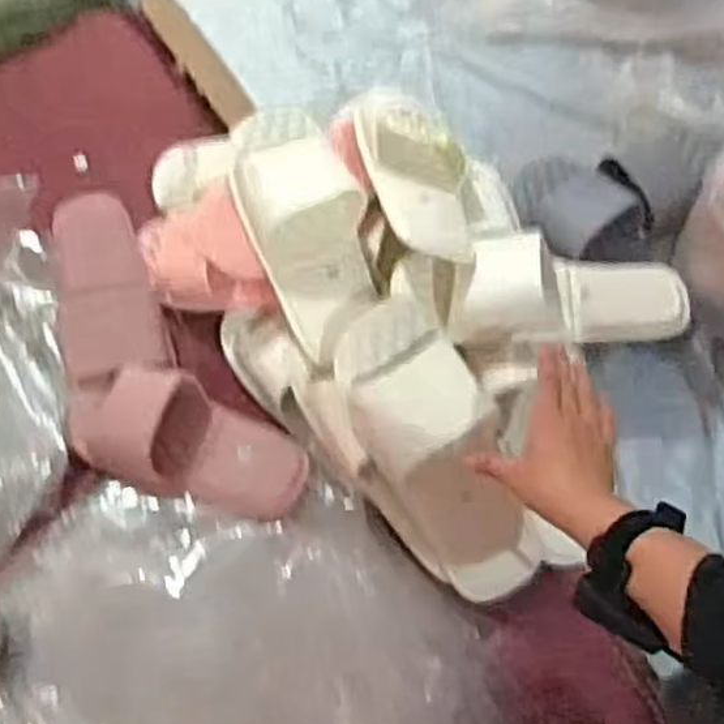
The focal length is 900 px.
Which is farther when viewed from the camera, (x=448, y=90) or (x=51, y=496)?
(x=448, y=90)

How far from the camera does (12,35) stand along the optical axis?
106.9 cm

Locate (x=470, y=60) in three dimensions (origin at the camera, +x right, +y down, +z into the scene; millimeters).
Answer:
(120, -330, 1002)

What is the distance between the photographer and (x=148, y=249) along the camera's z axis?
2.997 feet

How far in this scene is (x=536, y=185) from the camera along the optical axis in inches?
35.69

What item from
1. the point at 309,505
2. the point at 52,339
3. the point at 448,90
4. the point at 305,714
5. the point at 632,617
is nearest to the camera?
the point at 632,617

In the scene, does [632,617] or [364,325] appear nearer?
[632,617]

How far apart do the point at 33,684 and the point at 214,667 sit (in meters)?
0.146

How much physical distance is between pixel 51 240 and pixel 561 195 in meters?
0.504

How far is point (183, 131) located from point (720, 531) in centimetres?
68.2

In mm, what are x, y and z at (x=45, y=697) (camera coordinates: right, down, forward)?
(-254, 270, 736)

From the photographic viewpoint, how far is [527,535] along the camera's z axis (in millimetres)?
782

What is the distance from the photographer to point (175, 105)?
1.010 metres

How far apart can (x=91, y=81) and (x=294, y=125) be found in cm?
31.3

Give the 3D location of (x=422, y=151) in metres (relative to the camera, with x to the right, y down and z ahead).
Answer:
(0.057, -0.197, 0.859)

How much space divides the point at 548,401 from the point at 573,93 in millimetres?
440

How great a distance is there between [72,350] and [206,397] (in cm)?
13.6

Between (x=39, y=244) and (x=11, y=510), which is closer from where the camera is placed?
(x=11, y=510)

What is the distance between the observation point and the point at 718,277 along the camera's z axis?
771mm

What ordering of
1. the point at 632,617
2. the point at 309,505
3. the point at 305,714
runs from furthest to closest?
1. the point at 309,505
2. the point at 305,714
3. the point at 632,617

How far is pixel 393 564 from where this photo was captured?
2.530 feet

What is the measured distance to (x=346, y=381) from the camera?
759 mm

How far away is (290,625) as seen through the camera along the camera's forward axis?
0.743 meters
